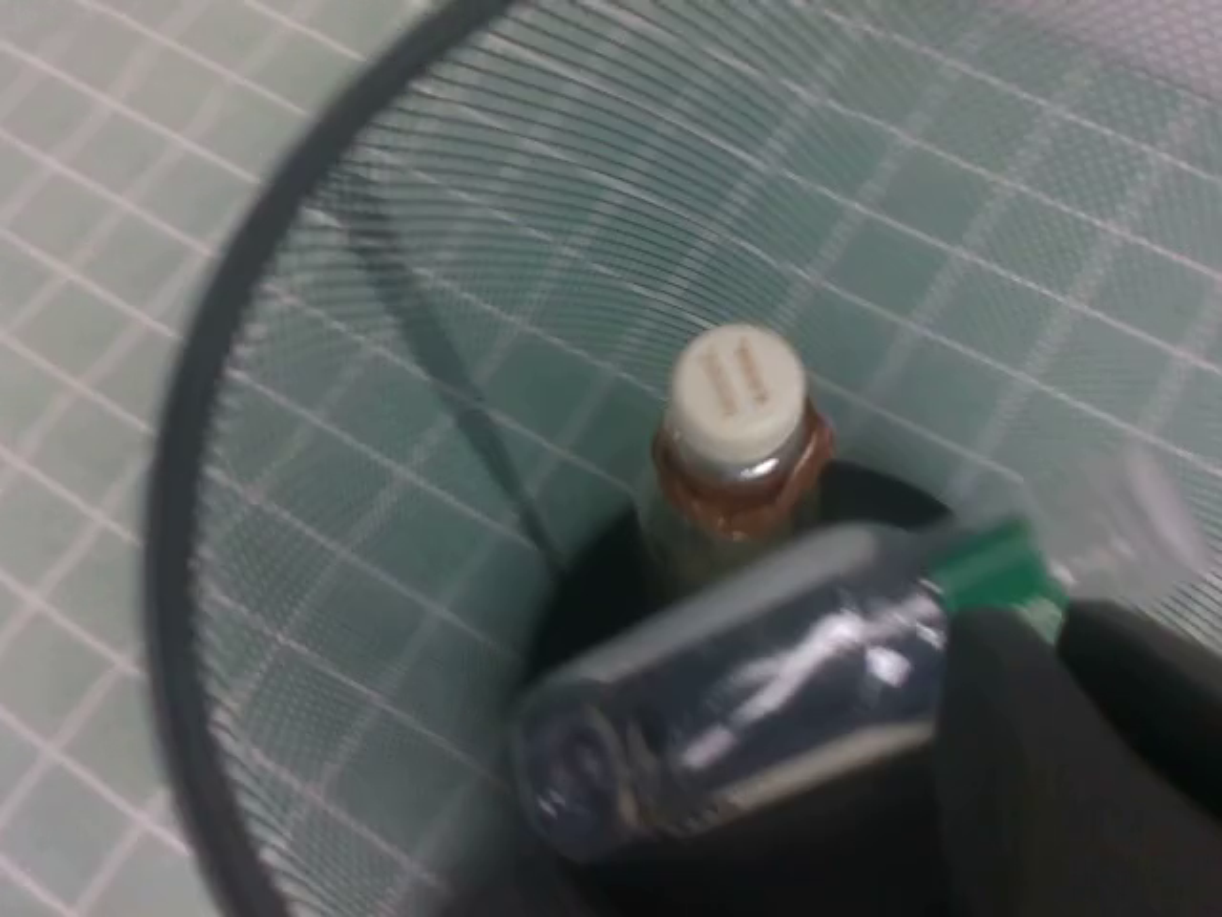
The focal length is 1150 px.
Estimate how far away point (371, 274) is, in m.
0.513
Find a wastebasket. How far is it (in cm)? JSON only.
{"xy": [961, 195], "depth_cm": 48.9}
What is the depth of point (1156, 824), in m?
0.077
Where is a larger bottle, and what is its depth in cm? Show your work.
Position in the image: (791, 677)
Edge pixels: (804, 540), (897, 752)
Size in the image = sqrt((897 - 804)^2 + (752 - 540)^2) = 232 px
True size: about 6.3 cm
Distance from the camera = focal length * true size / size in the image = 1150 * 6.3 / 232 = 31.2 cm
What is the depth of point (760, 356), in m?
0.318
